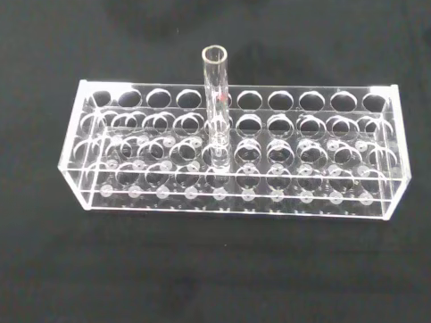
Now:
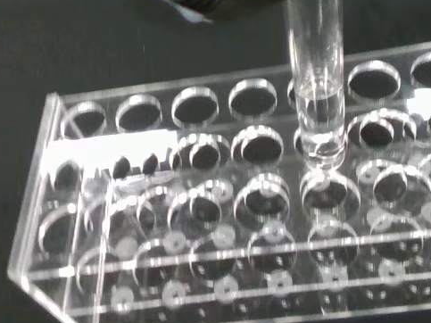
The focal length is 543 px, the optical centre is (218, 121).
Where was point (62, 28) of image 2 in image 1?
[60, 14]
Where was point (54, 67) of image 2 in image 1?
[52, 43]
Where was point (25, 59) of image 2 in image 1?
[32, 34]
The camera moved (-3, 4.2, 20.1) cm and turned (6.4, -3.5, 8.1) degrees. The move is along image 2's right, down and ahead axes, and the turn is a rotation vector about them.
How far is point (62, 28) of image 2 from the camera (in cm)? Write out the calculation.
Match in image 1: (60, 14)
Lens distortion: small
Corrected for the turn = (60, 14) rotated by (-6.4, 3.5, -8.1) degrees = (88, 97)
Parallax in y = 97 − 28 = 69 px
Pixels from centre = 97 − 121 = -24 px
Depth = (focal length × move down − pixels from centre × move ahead) ÷ parallax = (543 × 4.2 − (-24) × 20.1) ÷ 69 = (2280.6 − (-482.4)) ÷ 69 = 2763 ÷ 69 = 40.0 cm
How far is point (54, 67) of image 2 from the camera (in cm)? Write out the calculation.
Match in image 1: (52, 43)
Lens distortion: small
Corrected for the turn = (52, 43) rotated by (-6.4, 3.5, -8.1) degrees = (84, 126)
Parallax in y = 126 − 67 = 59 px
Pixels from centre = 126 − 121 = 5 px
Depth = (focal length × move down − pixels from centre × move ahead) ÷ parallax = (543 × 4.2 − 5 × 20.1) ÷ 59 = (2280.6 − 100.5) ÷ 59 = 2180.1 ÷ 59 = 37.0 cm
